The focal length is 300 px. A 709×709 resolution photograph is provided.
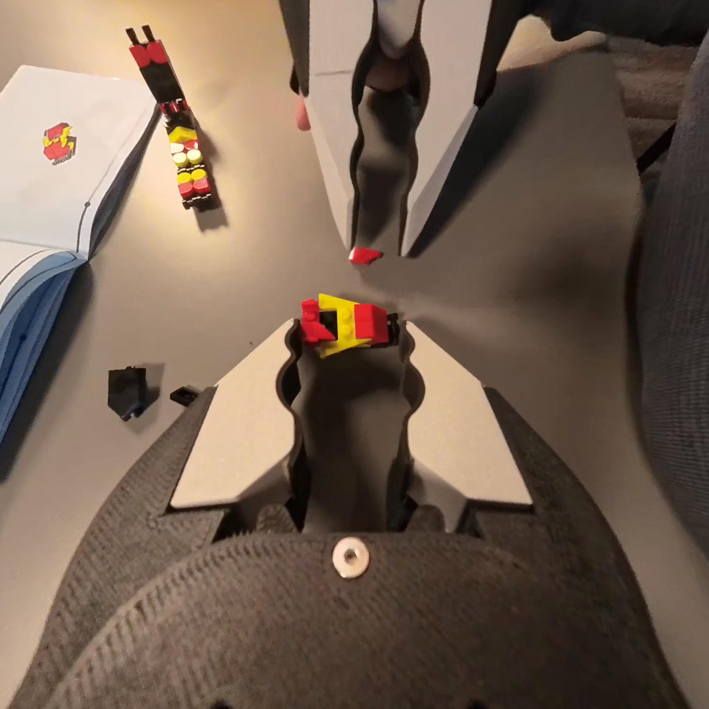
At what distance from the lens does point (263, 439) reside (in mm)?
75

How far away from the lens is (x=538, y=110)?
201 millimetres

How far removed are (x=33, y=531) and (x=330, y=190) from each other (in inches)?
7.78

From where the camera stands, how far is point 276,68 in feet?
0.678

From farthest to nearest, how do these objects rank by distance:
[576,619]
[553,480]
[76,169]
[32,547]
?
[76,169] → [32,547] → [553,480] → [576,619]

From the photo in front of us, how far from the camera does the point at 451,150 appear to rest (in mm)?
129

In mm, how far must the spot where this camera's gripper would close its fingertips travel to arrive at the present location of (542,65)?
243

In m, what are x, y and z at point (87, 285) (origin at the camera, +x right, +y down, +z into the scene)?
(-0.142, -0.037, 0.158)

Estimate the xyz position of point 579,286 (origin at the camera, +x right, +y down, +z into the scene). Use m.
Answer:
(0.125, -0.038, 0.165)

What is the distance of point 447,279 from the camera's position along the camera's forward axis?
16.4 centimetres

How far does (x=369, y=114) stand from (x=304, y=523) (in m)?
0.244

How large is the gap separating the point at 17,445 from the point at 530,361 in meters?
0.246

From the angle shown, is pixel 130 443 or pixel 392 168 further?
pixel 392 168

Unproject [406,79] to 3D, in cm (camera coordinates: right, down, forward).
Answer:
(3.0, -15.9, 17.2)

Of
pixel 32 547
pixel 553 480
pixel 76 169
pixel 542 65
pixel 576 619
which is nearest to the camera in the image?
pixel 576 619

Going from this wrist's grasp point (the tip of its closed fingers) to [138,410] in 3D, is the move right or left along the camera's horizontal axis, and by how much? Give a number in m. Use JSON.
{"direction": "left", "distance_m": 0.102}

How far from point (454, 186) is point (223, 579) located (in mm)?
210

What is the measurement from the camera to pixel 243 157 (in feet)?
0.605

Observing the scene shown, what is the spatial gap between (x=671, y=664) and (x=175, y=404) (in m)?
0.234

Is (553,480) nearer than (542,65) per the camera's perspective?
Yes

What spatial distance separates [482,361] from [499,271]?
5.4cm

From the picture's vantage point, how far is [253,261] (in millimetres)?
165

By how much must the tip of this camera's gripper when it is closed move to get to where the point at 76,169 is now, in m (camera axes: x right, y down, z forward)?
(-0.160, -0.091, 0.019)

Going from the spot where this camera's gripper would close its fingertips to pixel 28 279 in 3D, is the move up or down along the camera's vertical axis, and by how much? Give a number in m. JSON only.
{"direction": "up", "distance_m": 0.019}

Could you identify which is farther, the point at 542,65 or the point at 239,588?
the point at 542,65

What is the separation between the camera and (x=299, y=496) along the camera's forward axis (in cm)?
12.9

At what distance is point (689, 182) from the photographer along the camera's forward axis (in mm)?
127
